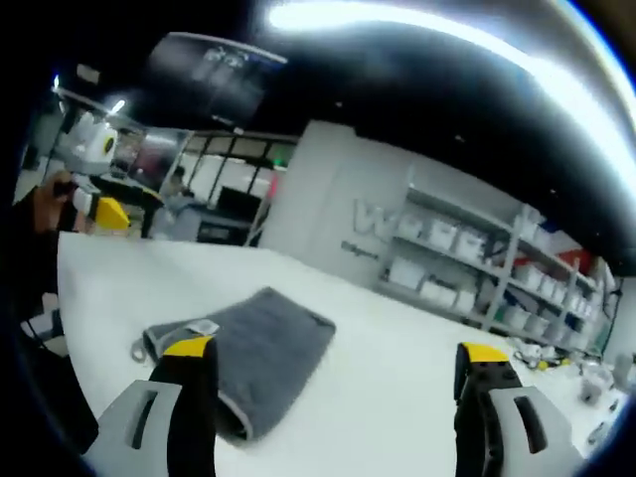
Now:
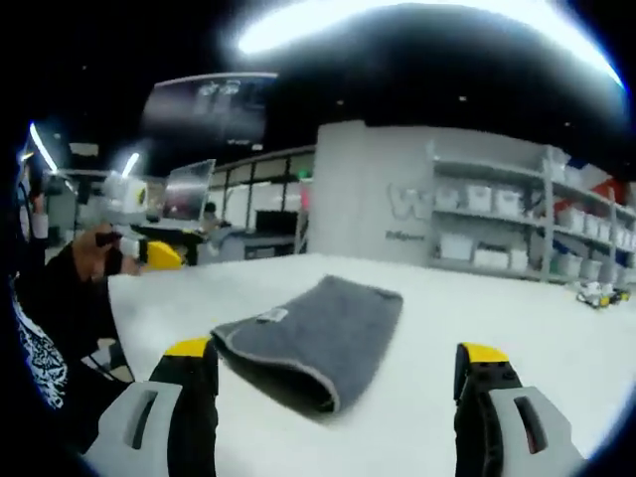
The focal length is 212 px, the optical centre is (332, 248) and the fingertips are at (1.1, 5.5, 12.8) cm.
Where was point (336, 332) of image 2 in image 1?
[262, 355]
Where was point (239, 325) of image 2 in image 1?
[173, 330]
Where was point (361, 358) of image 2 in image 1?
[280, 387]
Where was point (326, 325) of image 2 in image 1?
[254, 345]
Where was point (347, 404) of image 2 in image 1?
[260, 434]
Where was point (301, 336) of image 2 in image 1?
[228, 353]
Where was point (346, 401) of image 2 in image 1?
[259, 432]
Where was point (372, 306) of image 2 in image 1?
[303, 331]
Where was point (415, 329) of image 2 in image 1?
[341, 363]
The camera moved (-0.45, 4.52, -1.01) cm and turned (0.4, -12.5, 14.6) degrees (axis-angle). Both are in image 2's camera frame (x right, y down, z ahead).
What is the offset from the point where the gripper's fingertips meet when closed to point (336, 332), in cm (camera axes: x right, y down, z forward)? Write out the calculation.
Same point in image 1: (262, 355)
Lens distortion: too large to triangulate
Depth by eye ~ 26.4 cm
Right of the camera ~ 0.5 cm
Down from the camera ~ 11.1 cm
Offset = (right, down, depth) - fingertips = (0.5, 11.1, 26.4) - (1.1, 5.5, 12.8) = (-0.6, 5.6, 13.6) cm
Would closing now pinch that exact spot? no
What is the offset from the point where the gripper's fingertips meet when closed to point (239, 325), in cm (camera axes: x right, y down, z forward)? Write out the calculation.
Same point in image 1: (173, 330)
Lens distortion: too large to triangulate
Depth by eye ~ 25.1 cm
Right of the camera ~ -12.4 cm
Down from the camera ~ 10.4 cm
Offset = (right, down, depth) - fingertips = (-12.4, 10.4, 25.1) - (1.1, 5.5, 12.8) = (-13.5, 4.9, 12.3) cm
Would closing now pinch that exact spot? no
